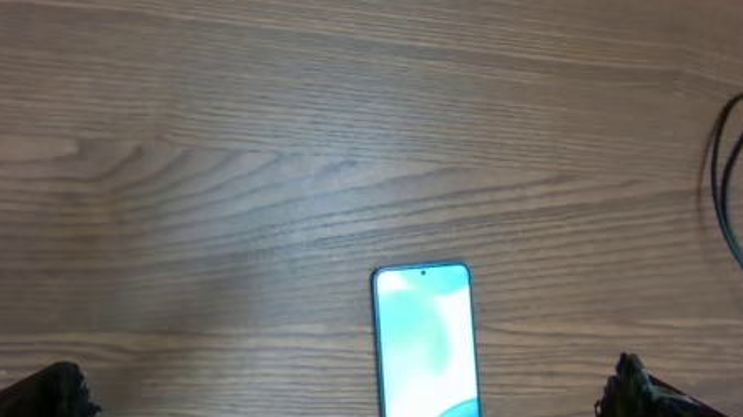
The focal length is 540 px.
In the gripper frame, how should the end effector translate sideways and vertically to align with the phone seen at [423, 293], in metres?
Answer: right 0.050, down 0.161
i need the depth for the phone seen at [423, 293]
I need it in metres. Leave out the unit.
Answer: 0.395
